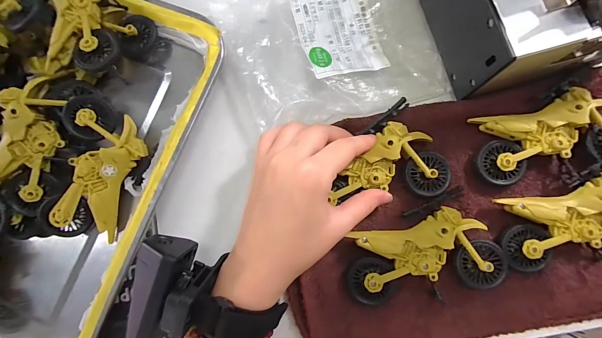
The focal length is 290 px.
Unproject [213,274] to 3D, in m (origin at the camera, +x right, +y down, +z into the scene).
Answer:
(-0.061, 0.073, 0.202)

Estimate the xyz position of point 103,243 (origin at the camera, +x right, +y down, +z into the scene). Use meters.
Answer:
(-0.170, 0.064, 0.250)

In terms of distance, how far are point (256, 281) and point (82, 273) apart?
0.576ft

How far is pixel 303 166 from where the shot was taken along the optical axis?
0.593 feet

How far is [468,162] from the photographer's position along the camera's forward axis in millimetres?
248

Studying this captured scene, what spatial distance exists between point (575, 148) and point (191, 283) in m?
0.307

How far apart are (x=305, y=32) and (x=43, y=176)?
25.7cm

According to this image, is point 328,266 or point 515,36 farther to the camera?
point 328,266

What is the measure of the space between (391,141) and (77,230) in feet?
0.900

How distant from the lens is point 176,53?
285 millimetres

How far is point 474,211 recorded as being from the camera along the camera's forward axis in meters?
0.242

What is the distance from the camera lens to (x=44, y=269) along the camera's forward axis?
0.260m

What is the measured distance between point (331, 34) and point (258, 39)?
67 mm

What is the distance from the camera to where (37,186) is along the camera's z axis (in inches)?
9.56

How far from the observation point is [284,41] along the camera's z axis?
260 mm

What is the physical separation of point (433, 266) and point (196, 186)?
0.205m

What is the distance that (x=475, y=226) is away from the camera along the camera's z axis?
0.745ft

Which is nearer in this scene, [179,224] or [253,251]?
[253,251]

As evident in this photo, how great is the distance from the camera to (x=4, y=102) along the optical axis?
0.755 feet

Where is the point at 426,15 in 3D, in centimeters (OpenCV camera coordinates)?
(11.4, -14.0, 26.4)
